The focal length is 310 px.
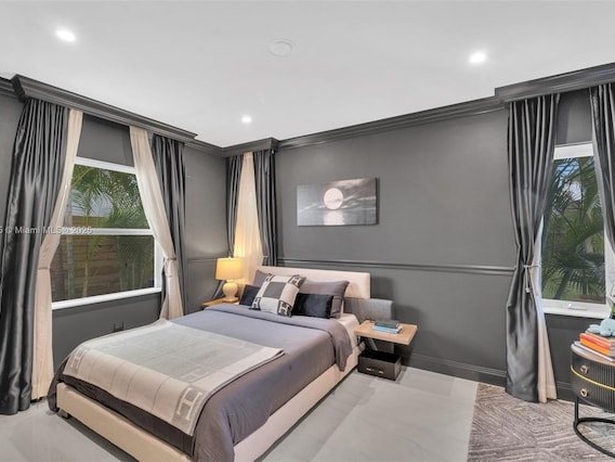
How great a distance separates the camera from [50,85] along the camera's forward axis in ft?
8.69

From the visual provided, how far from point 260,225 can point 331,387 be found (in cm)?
241

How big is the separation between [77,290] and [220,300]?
1.63m

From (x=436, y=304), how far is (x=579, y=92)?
2.26 meters

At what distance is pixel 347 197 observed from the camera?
3867 mm

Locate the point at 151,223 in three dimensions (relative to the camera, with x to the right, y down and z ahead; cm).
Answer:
(-184, -8, 362)

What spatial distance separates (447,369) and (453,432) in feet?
3.33

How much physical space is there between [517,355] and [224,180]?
415cm

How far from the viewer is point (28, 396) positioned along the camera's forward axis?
2.56m

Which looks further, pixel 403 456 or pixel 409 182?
pixel 409 182

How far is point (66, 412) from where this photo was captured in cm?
237

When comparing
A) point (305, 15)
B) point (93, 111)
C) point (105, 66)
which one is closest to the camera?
point (305, 15)

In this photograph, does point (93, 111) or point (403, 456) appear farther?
point (93, 111)

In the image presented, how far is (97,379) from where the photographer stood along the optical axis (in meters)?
2.10

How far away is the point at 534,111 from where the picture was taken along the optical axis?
2857mm

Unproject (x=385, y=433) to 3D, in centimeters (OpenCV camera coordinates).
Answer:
(57, 147, 228)

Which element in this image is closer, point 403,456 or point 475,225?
point 403,456

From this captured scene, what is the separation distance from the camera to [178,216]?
12.8ft

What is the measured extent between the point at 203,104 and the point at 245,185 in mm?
1607

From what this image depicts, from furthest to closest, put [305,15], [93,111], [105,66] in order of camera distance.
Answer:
[93,111] > [105,66] > [305,15]

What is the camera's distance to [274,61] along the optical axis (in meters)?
2.35

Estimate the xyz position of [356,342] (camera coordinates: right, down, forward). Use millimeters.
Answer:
(525, 1193, 3368)

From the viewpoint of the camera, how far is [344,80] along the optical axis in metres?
2.67
